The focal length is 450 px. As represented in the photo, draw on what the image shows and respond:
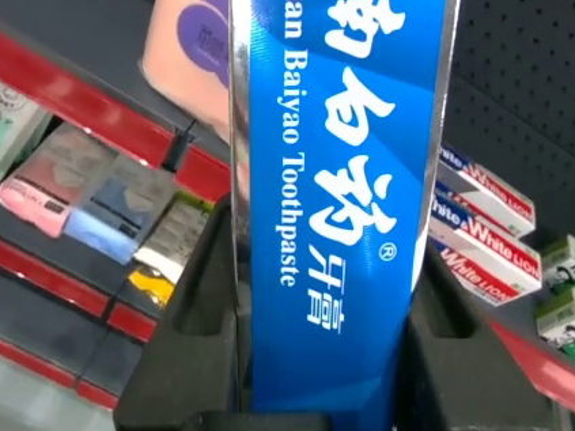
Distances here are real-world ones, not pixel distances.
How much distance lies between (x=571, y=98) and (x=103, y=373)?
1032 mm

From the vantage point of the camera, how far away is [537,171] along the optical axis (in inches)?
26.36

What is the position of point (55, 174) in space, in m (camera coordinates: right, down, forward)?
(-0.393, -0.068, 0.729)

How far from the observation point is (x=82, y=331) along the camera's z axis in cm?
101.8

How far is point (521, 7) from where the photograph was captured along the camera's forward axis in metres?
0.532

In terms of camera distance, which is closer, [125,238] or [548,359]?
[548,359]

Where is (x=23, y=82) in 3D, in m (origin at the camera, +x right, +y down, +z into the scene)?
(-0.229, -0.115, 0.375)

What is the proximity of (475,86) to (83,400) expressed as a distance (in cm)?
105.9

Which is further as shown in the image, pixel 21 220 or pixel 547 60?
pixel 21 220

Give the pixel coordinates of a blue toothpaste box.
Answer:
[347, 178]

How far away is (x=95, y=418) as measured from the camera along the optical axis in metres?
1.036

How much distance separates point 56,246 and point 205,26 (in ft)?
1.739

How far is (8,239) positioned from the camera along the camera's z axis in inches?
26.88

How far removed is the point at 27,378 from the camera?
3.330 ft

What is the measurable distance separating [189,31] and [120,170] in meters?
0.508

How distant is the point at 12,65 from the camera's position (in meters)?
0.368

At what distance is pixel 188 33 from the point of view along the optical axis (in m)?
0.338

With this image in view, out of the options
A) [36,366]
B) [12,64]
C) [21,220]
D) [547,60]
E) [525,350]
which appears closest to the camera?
[12,64]
